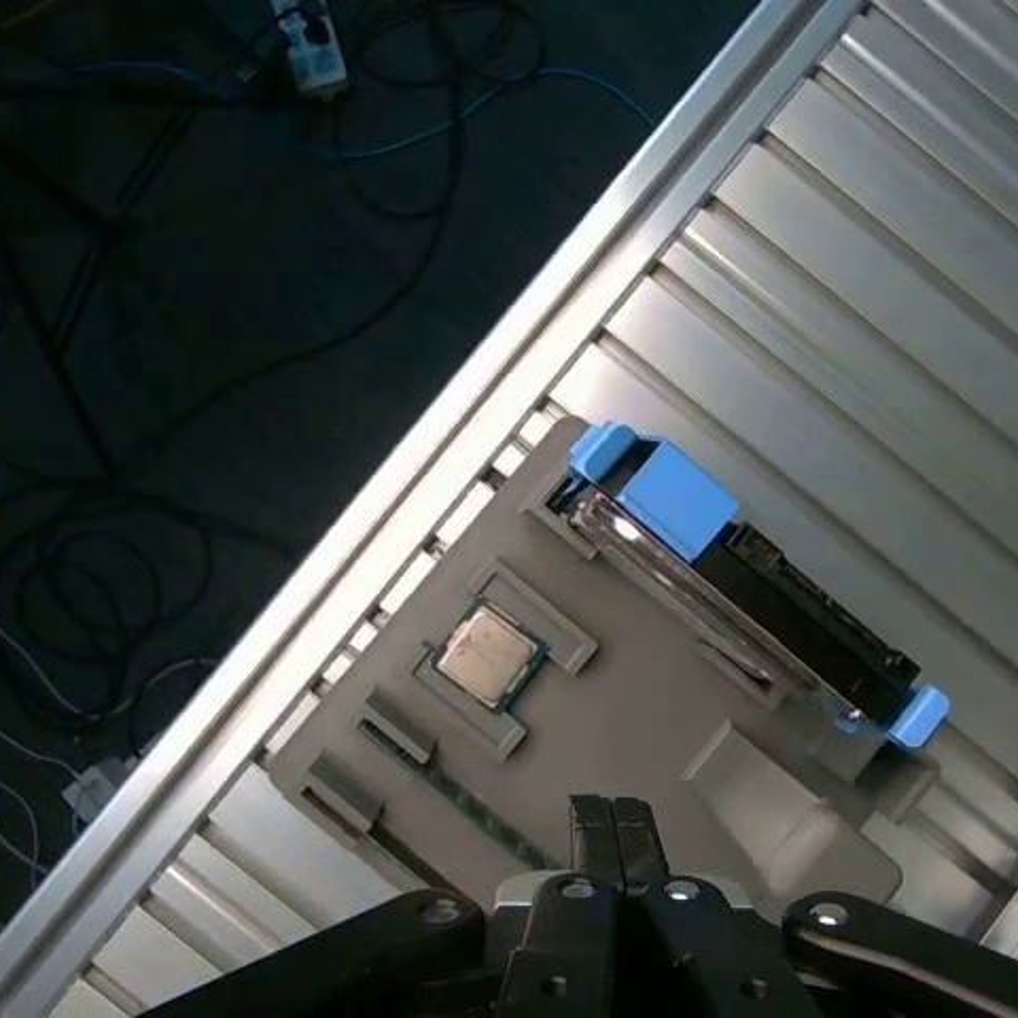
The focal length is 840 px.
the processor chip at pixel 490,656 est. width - 3.5 cm
